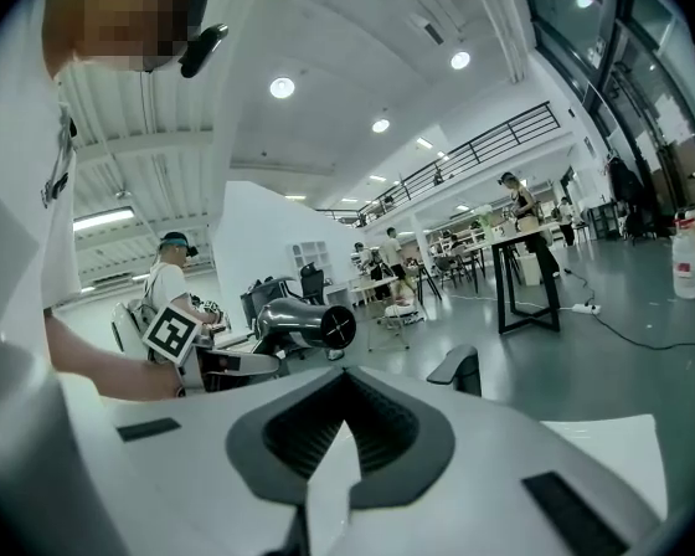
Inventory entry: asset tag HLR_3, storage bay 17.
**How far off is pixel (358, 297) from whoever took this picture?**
Close to 15.7 ft.

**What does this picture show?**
A wide-angle view from a gripper shows a large, bright workshop-like room with people at tables, a black hair dryer nearby and a railed upper level at the back.

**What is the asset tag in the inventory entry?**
HLR_3

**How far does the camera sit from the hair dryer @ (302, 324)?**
Close to 0.7 ft.

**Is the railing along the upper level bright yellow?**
No, it's dark, almost black.

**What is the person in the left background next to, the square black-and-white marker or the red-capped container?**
The person appears next to the square black-and-white marker.

